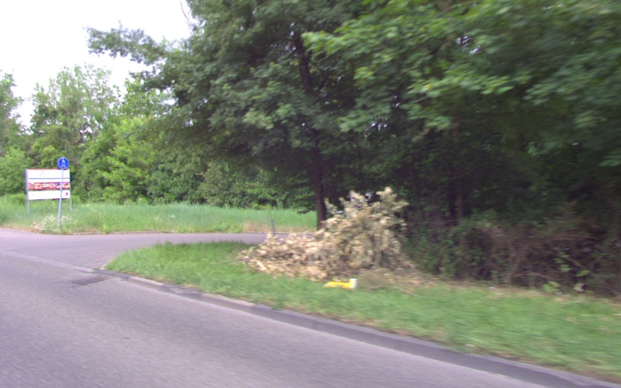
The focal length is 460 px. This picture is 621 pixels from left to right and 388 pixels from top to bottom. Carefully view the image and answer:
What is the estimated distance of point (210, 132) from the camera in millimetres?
10573

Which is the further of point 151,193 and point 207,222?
point 151,193

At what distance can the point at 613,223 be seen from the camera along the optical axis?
7849 mm

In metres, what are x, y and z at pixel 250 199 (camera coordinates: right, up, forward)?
(-4.14, -0.40, 31.32)

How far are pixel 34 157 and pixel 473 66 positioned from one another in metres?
61.4

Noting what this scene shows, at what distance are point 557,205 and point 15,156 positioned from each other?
2273 inches

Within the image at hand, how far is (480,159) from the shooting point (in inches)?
337

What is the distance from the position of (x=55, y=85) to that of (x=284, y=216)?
5354cm

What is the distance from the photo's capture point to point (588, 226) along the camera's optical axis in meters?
7.61

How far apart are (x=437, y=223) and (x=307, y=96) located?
3536mm

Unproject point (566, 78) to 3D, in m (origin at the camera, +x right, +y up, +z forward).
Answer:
(3.19, 1.41, 5.97)

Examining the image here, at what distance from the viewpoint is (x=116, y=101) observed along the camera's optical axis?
197 feet

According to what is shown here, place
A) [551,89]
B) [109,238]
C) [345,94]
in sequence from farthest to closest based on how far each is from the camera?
[109,238] → [345,94] → [551,89]

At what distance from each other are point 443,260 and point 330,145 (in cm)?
320

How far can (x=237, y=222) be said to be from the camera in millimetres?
21591

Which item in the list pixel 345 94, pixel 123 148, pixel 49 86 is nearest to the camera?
pixel 345 94

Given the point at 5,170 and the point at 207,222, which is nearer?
the point at 207,222

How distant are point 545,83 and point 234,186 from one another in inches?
1064

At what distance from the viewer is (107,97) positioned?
57.2 meters

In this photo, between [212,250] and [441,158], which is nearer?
[441,158]

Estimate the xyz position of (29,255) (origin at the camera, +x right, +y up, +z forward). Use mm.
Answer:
(-6518, -1389, 10311)

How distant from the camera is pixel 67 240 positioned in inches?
569

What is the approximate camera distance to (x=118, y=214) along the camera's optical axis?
2158 centimetres
